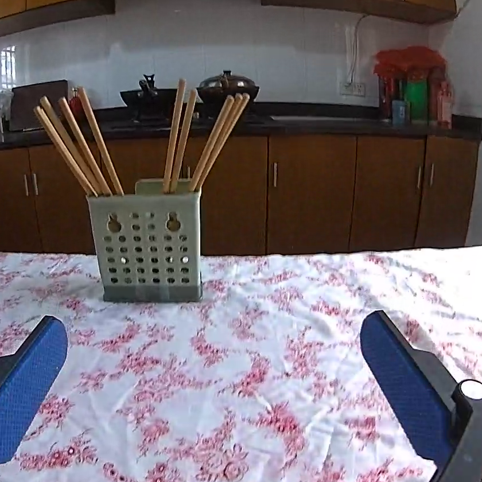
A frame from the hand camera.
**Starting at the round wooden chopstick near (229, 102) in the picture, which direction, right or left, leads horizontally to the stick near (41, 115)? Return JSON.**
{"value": "left"}

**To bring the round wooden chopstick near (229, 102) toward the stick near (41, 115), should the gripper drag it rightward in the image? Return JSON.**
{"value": "no"}

